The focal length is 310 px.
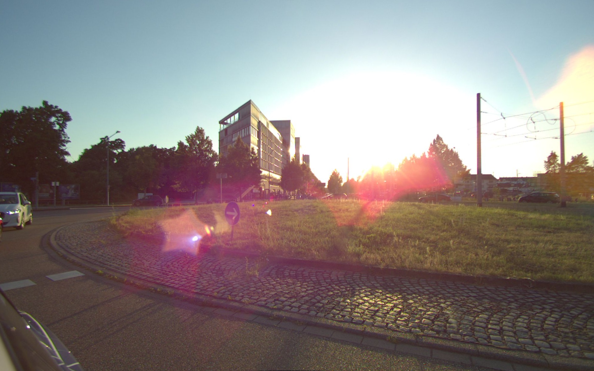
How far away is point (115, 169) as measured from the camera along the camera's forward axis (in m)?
76.4

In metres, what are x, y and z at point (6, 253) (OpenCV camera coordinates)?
(-7.25, 1.69, 7.82)

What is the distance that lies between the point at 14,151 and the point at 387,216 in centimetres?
5605

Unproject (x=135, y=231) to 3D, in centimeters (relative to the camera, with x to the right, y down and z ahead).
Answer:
(-513, 149, 1010)

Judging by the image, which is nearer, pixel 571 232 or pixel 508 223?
pixel 571 232

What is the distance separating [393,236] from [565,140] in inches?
1088

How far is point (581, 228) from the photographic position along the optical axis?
9227mm

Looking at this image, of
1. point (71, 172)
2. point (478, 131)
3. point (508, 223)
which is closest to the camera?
point (508, 223)

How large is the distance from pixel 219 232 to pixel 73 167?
213ft

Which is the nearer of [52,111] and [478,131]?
[478,131]

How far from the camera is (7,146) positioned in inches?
1814

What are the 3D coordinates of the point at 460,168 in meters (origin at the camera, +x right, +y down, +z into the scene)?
(38.24, -3.54, 70.37)

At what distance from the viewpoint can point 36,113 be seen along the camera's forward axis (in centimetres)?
5110

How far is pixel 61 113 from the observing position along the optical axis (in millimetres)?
49240

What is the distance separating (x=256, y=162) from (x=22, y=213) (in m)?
49.8

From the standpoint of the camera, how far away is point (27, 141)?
4372 centimetres

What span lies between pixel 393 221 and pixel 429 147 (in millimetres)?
70720

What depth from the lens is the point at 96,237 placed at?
9.42 m

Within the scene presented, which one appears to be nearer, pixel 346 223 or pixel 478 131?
pixel 346 223

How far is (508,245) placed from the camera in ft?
21.9

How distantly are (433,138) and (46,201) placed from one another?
255 feet

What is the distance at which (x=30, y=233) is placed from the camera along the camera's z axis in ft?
39.5

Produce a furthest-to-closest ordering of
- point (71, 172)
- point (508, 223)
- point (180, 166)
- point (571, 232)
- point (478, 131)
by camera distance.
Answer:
point (71, 172)
point (180, 166)
point (478, 131)
point (508, 223)
point (571, 232)
